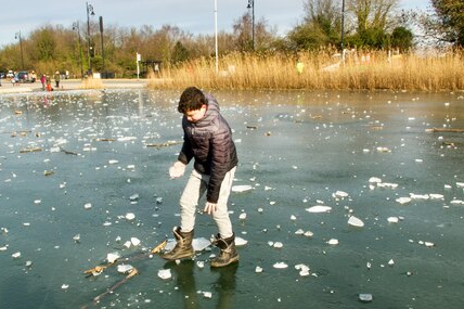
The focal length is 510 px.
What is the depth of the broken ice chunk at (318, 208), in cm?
552.1
